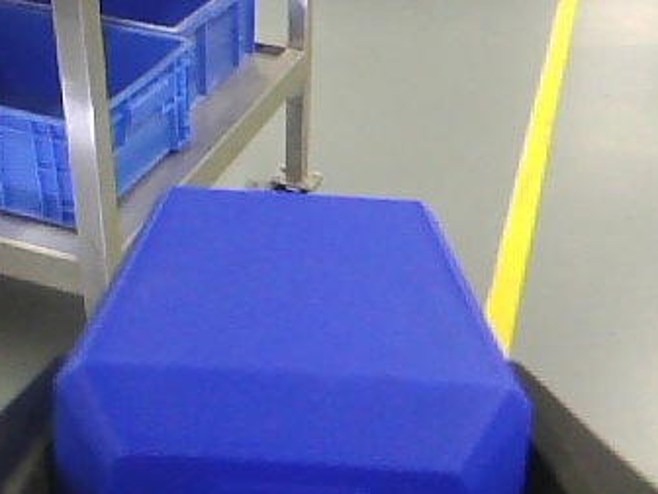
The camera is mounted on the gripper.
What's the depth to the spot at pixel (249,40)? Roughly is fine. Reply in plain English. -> Roughly 6 ft from the viewpoint.
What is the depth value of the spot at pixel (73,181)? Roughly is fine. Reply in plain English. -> 4 ft or so.
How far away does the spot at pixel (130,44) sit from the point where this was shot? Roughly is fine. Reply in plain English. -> 5 ft or so.
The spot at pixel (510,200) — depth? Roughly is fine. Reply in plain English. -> 7 ft, roughly.
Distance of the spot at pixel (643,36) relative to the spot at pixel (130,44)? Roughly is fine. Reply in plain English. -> Straight line: 6 ft.
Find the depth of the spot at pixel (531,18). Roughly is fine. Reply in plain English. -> 10 ft.
